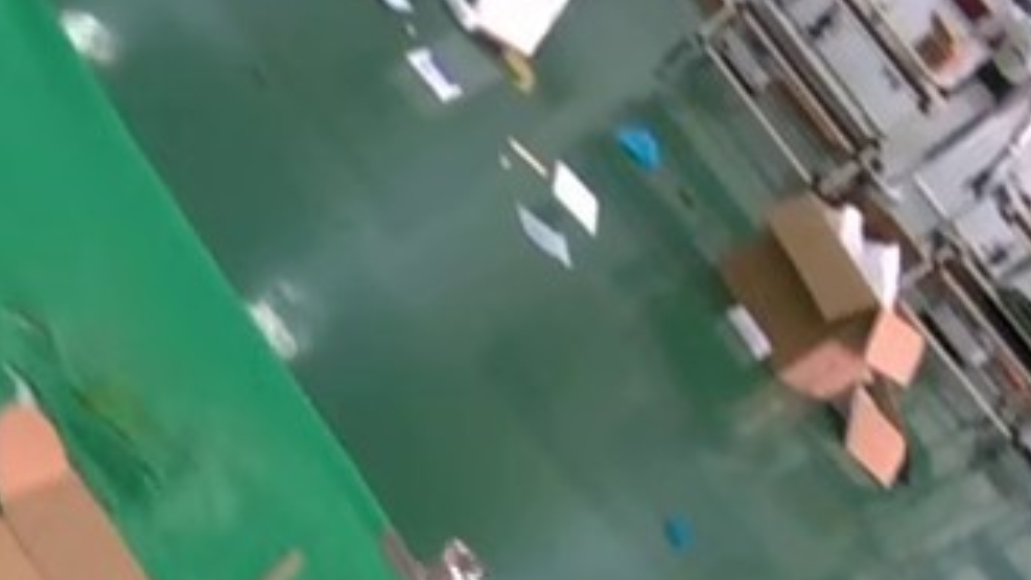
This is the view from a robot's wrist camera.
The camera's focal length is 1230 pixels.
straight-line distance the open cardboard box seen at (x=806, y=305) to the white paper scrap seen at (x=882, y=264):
27.9 cm.
